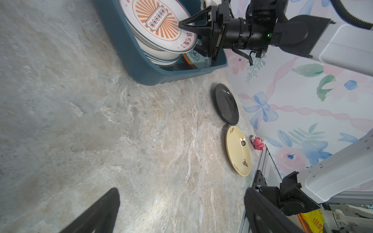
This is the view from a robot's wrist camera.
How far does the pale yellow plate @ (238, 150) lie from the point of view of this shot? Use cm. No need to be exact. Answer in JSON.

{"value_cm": 45}

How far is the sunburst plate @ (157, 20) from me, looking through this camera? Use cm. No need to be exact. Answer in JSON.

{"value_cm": 27}

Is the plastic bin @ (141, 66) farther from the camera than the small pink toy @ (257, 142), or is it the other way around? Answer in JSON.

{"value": "small pink toy"}

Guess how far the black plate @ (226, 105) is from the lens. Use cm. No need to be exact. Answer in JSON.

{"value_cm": 47}

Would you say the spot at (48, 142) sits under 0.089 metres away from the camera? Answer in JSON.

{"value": false}

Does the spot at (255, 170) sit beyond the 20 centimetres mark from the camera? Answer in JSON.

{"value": true}

